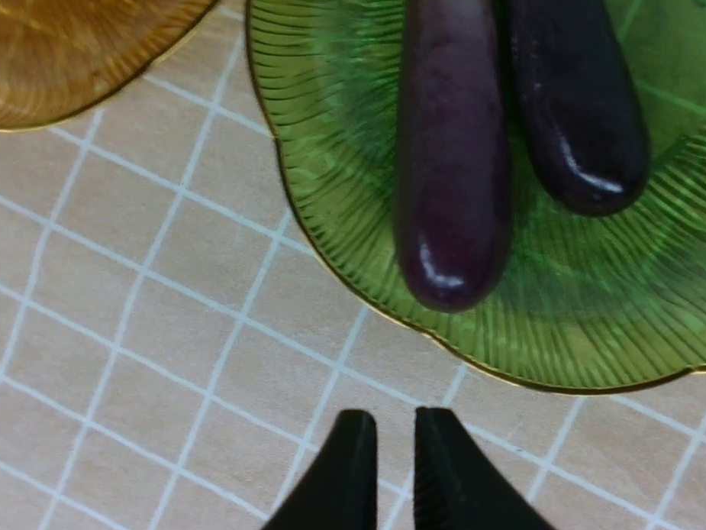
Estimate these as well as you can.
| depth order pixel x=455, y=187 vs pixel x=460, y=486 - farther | Pixel x=455, y=187. |
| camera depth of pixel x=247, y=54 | 26 centimeters. |
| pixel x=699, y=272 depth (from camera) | 27 centimeters. |
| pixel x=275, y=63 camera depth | 27 centimeters. |
